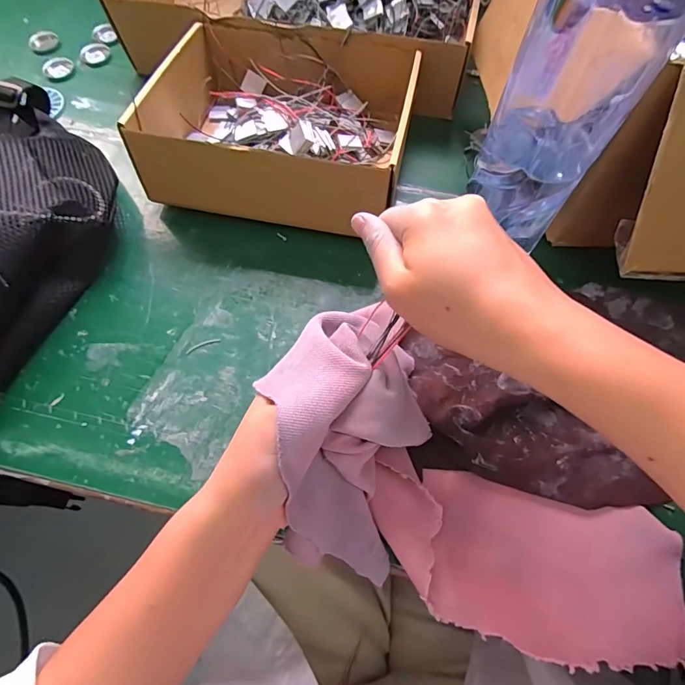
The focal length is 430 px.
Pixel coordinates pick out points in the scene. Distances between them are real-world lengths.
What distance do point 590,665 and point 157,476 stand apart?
0.285 m

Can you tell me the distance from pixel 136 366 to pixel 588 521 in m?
0.327

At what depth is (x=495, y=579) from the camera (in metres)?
0.266

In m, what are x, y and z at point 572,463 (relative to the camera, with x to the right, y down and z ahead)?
(0.152, 0.080, 0.287)

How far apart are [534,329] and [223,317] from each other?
0.234m

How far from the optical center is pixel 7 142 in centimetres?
33.2

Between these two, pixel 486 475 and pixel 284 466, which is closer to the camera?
pixel 284 466

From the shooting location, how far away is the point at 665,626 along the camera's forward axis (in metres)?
0.254

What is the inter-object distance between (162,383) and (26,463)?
0.102 metres

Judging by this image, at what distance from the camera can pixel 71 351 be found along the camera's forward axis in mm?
328

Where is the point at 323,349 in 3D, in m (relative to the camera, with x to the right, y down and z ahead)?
(-0.010, 0.004, 0.228)

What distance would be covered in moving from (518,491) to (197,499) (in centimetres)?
19.9

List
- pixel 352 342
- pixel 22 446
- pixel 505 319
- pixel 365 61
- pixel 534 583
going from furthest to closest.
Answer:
pixel 365 61 > pixel 22 446 > pixel 534 583 > pixel 352 342 > pixel 505 319

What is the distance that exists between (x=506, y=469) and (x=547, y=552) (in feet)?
0.174

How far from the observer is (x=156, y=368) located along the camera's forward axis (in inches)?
12.76

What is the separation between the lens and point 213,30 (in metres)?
0.403

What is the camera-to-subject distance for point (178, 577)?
225 mm

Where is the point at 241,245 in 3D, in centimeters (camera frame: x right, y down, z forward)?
(-8.5, -8.2, 36.8)

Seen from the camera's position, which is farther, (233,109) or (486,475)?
(233,109)

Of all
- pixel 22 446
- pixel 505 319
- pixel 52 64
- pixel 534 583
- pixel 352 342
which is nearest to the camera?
pixel 505 319

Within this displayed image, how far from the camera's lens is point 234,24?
0.401m

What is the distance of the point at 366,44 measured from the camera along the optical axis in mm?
389
